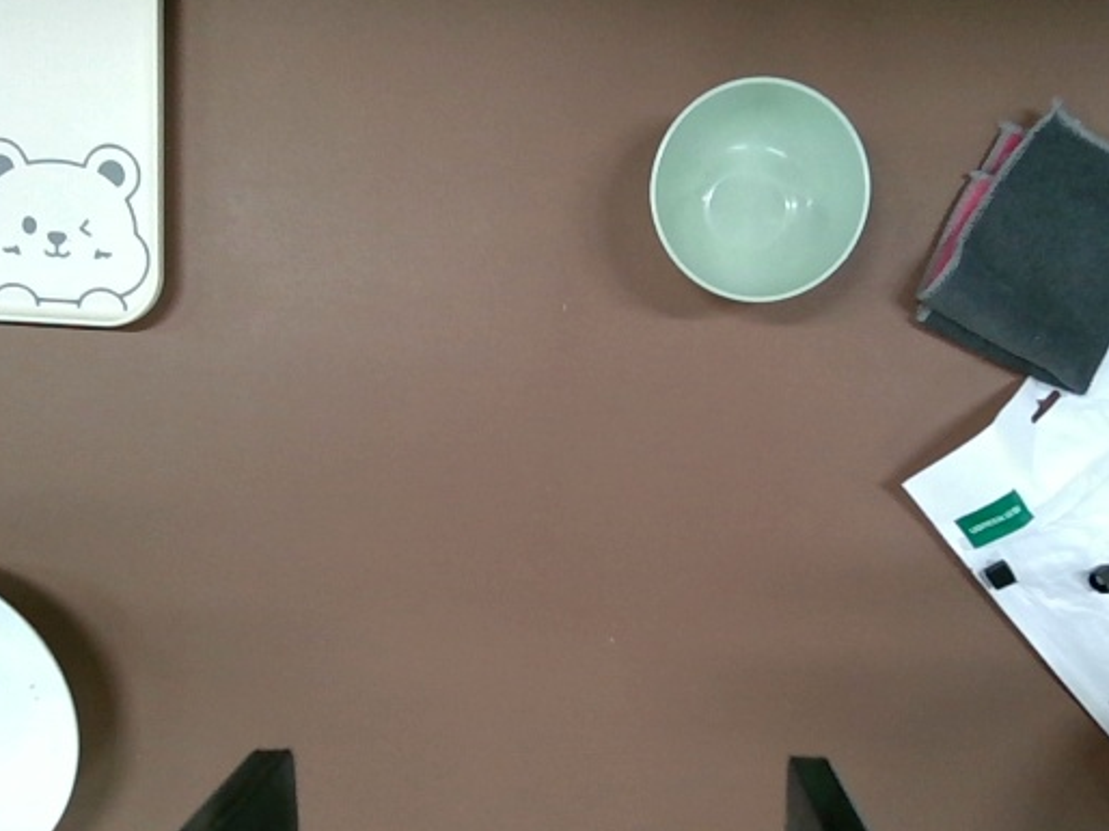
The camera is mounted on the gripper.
1. Would the green bowl go between two walls 60 mm apart?
A. Yes
B. No
B
